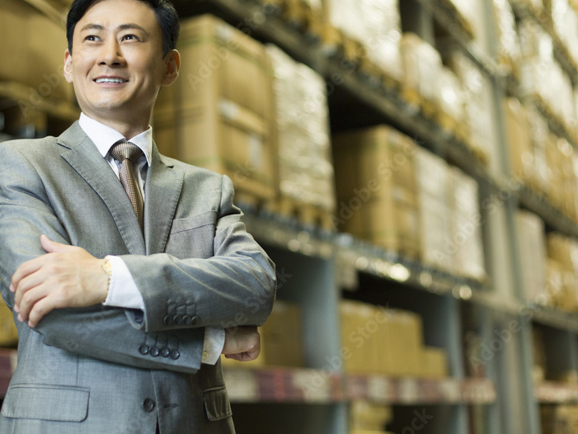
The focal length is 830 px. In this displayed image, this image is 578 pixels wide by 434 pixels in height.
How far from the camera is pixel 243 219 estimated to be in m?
2.93

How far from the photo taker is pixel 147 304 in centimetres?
132

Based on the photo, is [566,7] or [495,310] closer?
[495,310]

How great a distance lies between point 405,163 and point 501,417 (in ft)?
7.95

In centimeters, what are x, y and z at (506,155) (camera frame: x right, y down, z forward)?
(167, -47, 639)

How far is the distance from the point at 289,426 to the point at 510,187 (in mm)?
3318

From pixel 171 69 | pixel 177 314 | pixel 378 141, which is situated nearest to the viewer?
pixel 177 314

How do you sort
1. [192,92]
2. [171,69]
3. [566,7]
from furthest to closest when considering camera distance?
1. [566,7]
2. [192,92]
3. [171,69]

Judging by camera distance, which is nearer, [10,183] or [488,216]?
[10,183]

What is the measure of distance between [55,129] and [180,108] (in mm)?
612

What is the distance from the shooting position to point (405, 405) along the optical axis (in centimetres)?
567

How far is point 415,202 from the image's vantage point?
4610mm

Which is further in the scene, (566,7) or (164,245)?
(566,7)

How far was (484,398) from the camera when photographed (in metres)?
5.52

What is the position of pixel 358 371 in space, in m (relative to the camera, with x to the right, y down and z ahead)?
(0.33, 0.75, 4.02)

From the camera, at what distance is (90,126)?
5.23 feet

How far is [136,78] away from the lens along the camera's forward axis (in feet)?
5.07

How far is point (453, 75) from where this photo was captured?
5627 millimetres

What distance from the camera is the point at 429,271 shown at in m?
4.76

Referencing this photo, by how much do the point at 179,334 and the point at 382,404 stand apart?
3.77 metres

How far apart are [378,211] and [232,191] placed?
271 centimetres

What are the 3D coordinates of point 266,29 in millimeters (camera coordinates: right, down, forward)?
(-95, -799, 3528)

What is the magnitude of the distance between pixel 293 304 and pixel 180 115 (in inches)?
44.7
